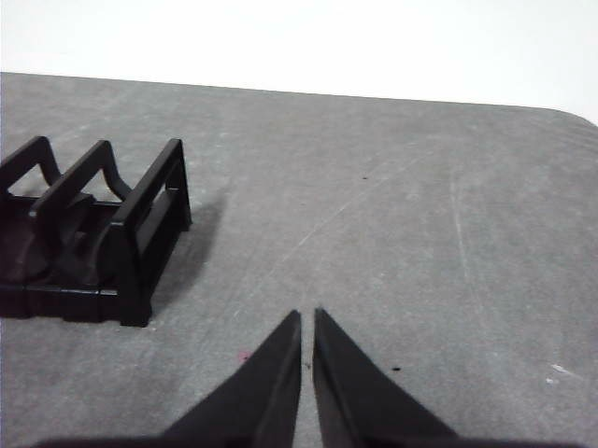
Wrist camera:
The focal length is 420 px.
Prompt: Quick one: the spot at column 578, row 346 or the spot at column 483, row 104, which is farther out from the camera?
Response: spot at column 483, row 104

Prompt: delta depth the spot at column 349, row 195 vs the spot at column 269, row 371 (inches)? Number only.
Response: 13.4

Prompt: what depth is the spot at column 428, row 47 at
I need it in inches. Number only.
Response: 26.1

